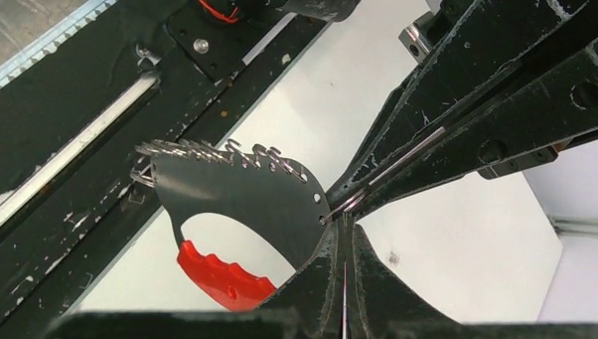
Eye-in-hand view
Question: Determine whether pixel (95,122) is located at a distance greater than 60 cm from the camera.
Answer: no

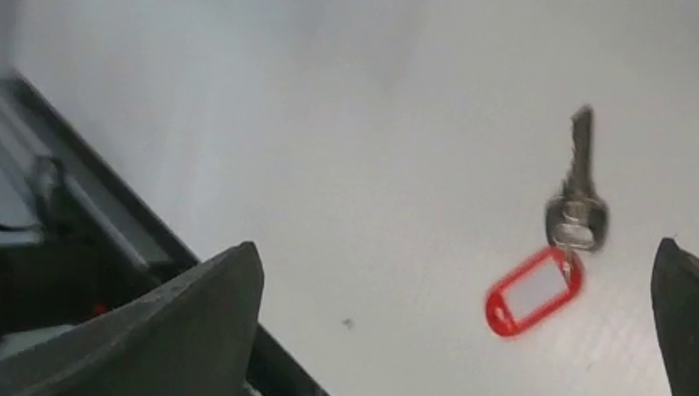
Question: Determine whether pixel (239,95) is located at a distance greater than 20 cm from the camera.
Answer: yes

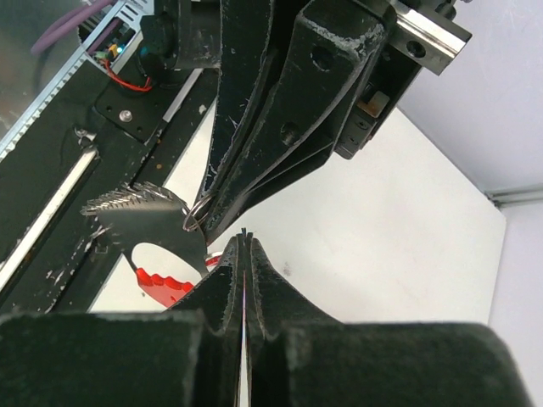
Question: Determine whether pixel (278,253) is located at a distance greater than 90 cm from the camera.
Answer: no

